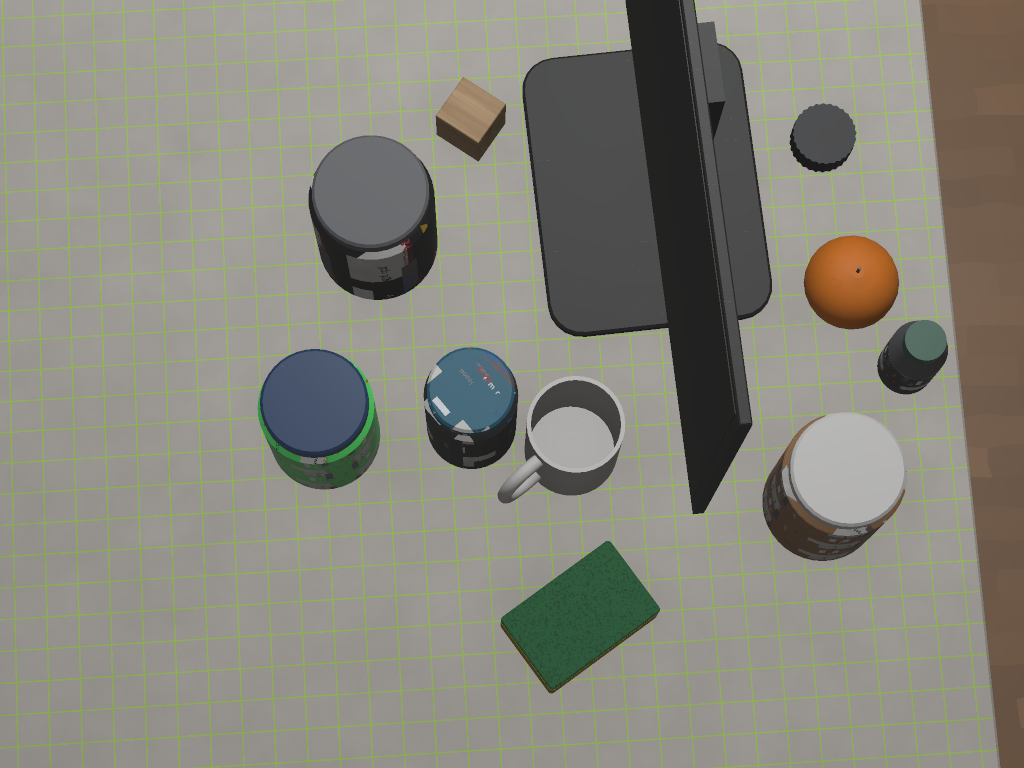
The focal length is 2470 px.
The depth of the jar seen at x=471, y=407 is 171 cm.
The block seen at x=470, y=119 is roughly 5 cm across.
